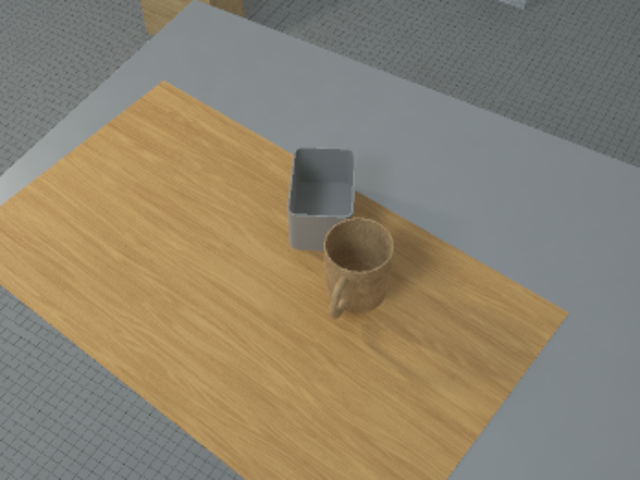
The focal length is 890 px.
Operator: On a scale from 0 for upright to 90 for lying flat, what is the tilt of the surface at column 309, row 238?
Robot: 0°
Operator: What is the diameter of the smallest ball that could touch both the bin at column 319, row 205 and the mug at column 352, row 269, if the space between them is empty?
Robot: 2 centimeters
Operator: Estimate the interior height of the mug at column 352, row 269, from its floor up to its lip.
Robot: 9 centimeters
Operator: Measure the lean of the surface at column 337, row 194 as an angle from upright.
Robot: 90°
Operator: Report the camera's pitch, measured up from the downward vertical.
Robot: 38°
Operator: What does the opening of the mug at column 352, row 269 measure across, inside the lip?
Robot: 8 centimeters
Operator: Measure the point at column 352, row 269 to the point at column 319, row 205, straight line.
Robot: 12 centimeters
